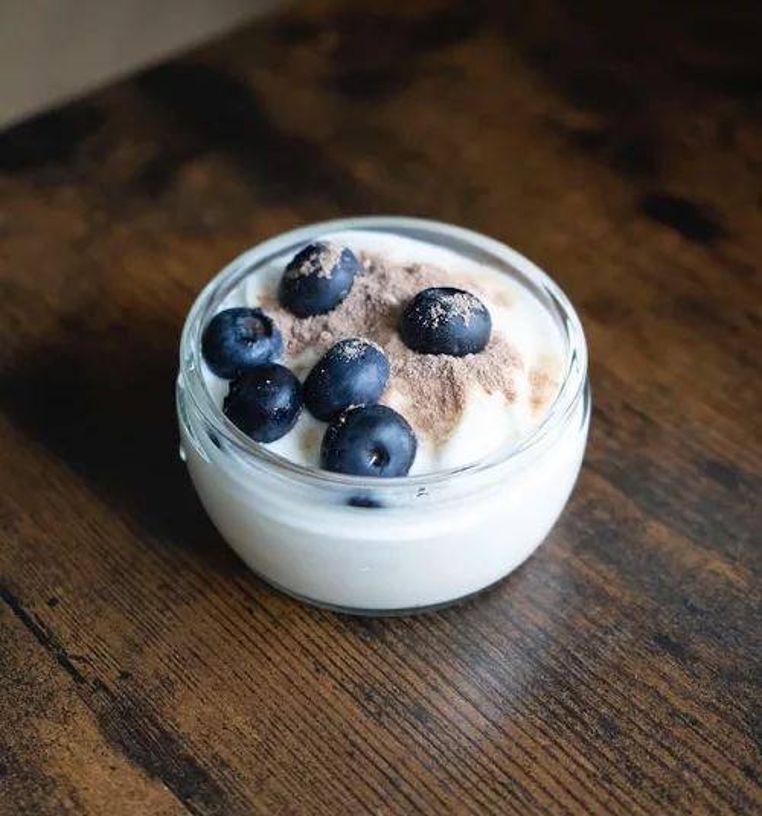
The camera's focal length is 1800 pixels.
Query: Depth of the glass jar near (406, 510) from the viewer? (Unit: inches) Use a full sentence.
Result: From where the picture was taken, the glass jar near (406, 510) is about 12.5 in away.
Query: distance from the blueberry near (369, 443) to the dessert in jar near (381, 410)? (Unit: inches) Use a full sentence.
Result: Measured point to point, the blueberry near (369, 443) and the dessert in jar near (381, 410) are 0.3 in apart.
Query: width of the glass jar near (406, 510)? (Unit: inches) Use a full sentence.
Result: To grasp the glass jar near (406, 510), the gripper must open about 2.8 in.
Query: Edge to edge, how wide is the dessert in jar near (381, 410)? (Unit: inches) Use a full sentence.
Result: To grasp the dessert in jar near (381, 410), the gripper must open about 3.0 in.
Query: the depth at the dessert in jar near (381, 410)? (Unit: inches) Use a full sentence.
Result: Looking through the camera, the dessert in jar near (381, 410) is about 12.4 in away.
